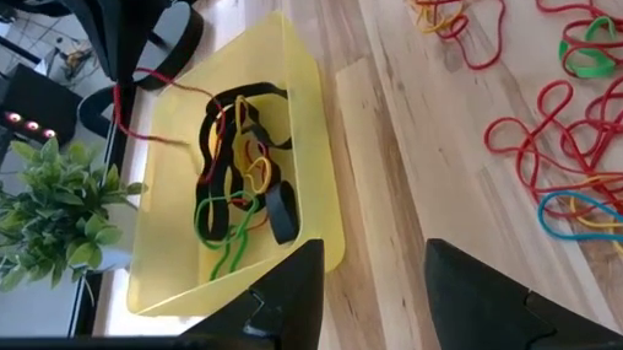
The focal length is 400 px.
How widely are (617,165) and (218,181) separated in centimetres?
32.7

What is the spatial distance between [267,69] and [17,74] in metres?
3.77

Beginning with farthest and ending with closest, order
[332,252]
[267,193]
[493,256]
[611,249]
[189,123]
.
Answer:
[189,123], [267,193], [332,252], [493,256], [611,249]

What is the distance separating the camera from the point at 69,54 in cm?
395.5

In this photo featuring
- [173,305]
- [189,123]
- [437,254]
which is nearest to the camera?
[437,254]

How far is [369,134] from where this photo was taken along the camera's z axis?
34.1 centimetres

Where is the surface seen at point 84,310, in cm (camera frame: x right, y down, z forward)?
(-26.3, 15.7, 47.7)

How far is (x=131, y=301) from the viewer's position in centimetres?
34.2

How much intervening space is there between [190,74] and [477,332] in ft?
1.42

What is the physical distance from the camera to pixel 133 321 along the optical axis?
431 mm

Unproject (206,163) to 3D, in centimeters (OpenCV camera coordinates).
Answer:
(-10.7, -1.1, 42.1)

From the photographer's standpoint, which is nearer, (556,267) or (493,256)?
(556,267)

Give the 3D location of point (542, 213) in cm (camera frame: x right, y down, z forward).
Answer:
(14.1, 2.3, 22.9)

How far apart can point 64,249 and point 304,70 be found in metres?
0.29

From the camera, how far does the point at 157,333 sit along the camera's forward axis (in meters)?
0.40

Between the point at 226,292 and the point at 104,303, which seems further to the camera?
the point at 104,303

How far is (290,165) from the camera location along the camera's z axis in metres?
0.38

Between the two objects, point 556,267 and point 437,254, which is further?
point 556,267

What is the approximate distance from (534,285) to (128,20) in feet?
0.98

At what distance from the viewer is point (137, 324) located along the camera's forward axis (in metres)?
0.42

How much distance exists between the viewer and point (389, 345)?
25.2 cm

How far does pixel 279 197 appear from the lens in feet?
1.13
